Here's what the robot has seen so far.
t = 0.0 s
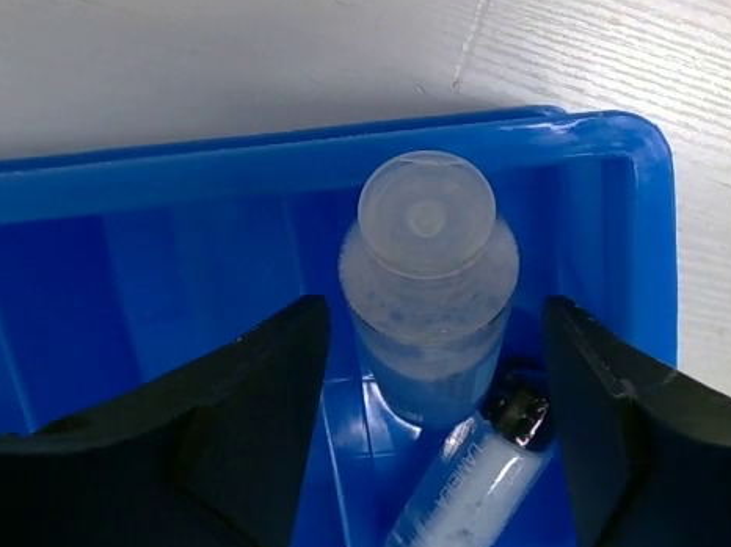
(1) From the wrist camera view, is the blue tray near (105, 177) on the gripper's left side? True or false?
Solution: true
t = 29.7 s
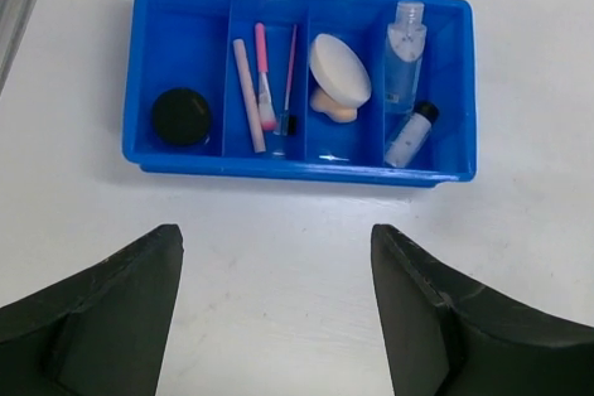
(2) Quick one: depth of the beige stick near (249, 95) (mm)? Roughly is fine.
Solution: 546 millimetres
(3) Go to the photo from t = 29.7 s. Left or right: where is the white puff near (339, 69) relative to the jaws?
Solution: right
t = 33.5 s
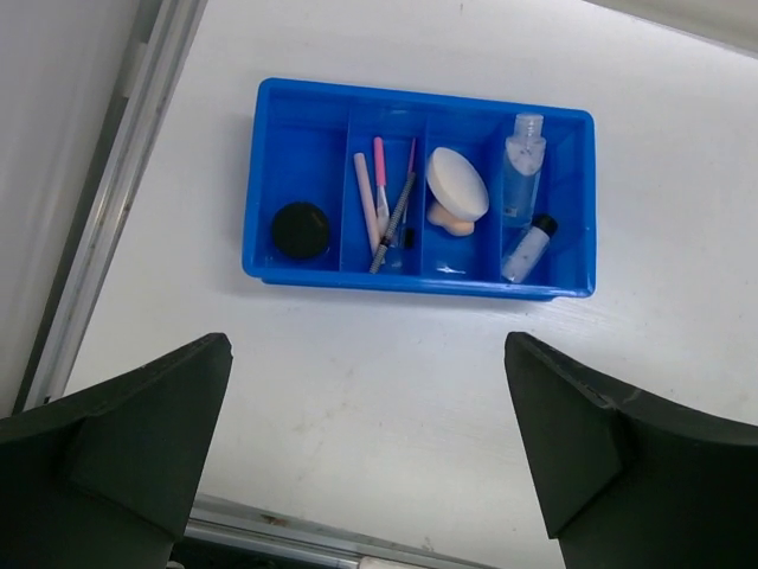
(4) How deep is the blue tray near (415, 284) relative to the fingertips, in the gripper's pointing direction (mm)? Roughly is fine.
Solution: 204 millimetres
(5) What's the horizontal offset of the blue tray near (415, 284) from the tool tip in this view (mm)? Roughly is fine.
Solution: right 38 millimetres
